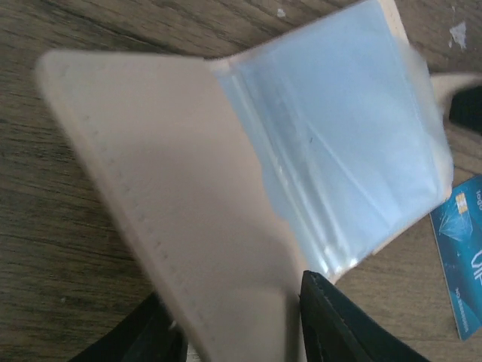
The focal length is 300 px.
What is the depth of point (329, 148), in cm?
12.5
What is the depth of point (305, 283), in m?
0.09
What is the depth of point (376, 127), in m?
0.13
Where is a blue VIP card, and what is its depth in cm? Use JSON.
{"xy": [457, 218], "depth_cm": 16.8}
